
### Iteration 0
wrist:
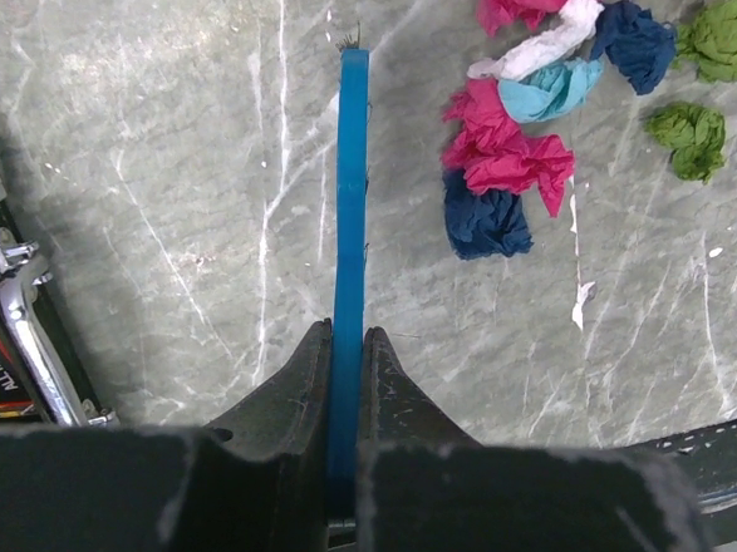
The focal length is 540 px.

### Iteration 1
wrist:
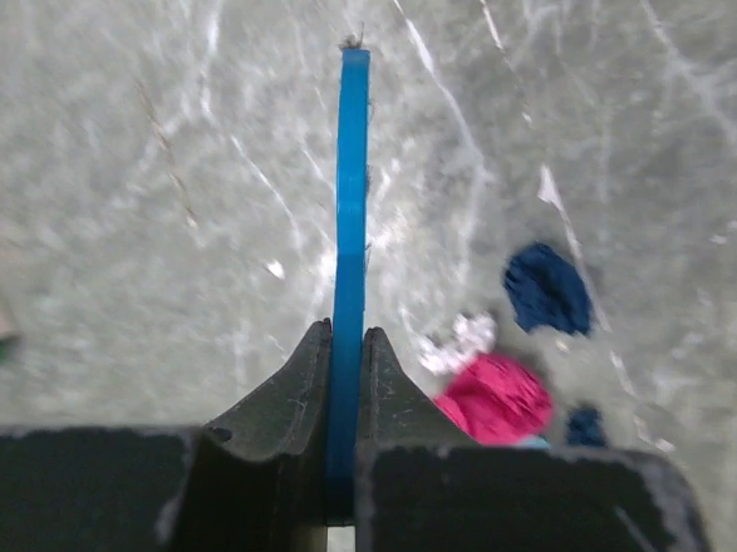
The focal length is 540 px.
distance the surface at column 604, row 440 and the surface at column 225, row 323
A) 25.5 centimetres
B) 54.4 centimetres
A
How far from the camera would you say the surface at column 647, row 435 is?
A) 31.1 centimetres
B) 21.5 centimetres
A
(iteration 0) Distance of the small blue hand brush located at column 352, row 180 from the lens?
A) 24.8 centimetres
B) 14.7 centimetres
B
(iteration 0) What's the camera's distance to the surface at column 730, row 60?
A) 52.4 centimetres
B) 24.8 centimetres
B
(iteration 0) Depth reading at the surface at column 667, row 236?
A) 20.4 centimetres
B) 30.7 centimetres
B
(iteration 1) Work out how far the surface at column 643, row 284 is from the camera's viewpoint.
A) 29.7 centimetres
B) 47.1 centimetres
A
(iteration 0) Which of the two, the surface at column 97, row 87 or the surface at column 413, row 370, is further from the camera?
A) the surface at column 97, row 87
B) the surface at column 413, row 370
B
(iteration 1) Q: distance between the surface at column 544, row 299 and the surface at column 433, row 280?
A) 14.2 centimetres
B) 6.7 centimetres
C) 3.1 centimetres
B
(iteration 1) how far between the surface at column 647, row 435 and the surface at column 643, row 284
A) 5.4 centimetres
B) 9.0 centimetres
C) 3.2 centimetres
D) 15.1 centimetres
B
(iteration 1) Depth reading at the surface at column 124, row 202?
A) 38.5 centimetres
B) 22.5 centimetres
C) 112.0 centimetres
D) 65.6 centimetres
A
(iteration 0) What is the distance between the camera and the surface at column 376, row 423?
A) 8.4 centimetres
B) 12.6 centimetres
A
